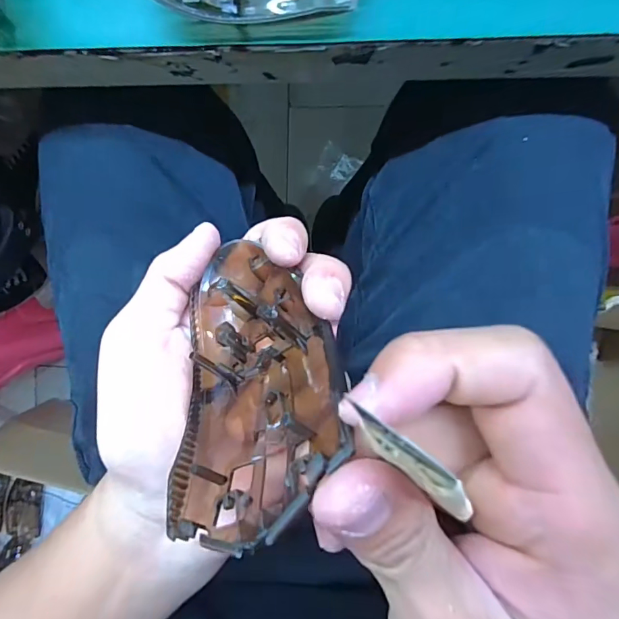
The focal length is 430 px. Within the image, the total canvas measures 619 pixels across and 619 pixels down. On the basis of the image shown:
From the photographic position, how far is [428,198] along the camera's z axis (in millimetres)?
321

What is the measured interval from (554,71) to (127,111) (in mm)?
289

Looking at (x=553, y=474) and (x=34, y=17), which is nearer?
(x=553, y=474)

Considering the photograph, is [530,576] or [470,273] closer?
[530,576]

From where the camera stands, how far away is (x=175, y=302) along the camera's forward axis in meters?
0.171

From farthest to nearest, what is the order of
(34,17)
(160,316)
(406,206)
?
(406,206) > (34,17) > (160,316)

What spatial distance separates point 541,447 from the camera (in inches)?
4.07

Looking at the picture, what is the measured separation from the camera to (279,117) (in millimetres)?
884

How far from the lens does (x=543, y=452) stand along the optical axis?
0.104 metres

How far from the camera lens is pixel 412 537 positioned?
106 mm

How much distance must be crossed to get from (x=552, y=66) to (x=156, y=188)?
25.5 cm

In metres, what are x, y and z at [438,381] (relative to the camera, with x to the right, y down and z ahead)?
(0.027, 0.015, 0.100)

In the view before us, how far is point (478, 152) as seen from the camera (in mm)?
296

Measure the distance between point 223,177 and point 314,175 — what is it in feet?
2.062

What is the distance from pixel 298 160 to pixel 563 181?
70.9cm

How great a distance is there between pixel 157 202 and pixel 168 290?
0.160 meters

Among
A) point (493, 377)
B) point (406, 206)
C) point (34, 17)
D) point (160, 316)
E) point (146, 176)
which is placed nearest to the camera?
point (493, 377)

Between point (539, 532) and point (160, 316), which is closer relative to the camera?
point (539, 532)

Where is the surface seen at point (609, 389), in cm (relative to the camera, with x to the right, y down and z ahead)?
(49.6, 12.7, 81.4)

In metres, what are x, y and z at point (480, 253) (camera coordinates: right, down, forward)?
(0.113, -0.041, 0.310)

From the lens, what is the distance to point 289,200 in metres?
0.952

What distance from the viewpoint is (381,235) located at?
36.1 centimetres

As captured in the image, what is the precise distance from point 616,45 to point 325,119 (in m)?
0.720
